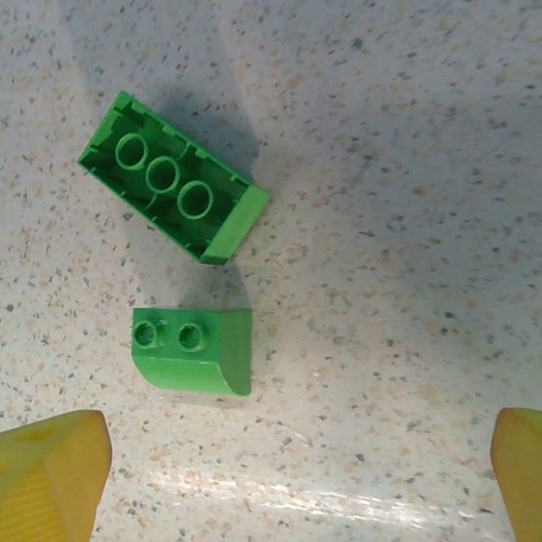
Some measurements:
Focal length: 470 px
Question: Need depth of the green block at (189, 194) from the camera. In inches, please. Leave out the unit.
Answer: 6.4

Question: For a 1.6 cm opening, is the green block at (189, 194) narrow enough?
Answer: No

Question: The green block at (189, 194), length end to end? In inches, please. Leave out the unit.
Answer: 2.6

